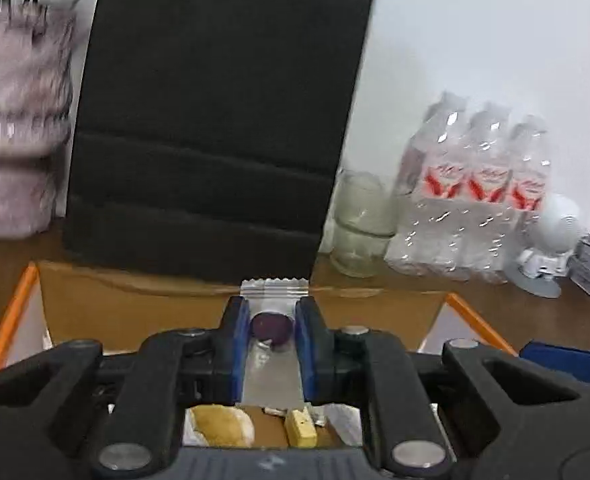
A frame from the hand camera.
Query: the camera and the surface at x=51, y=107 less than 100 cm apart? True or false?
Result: True.
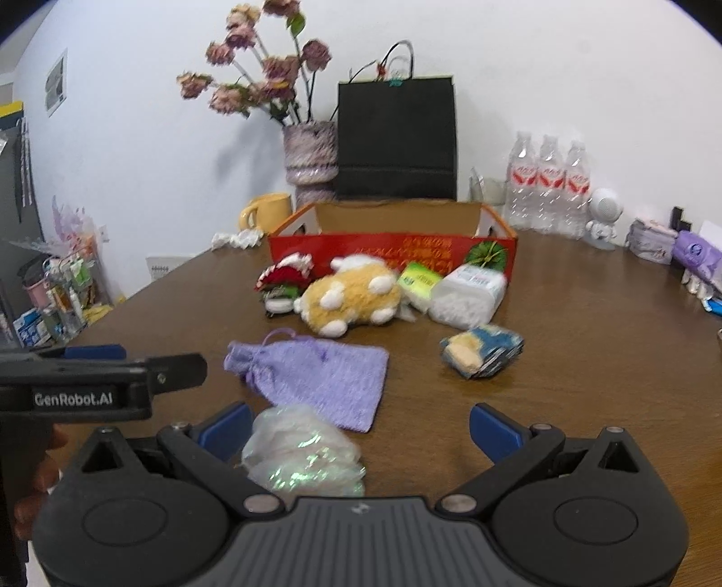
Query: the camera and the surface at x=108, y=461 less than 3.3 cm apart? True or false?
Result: False.
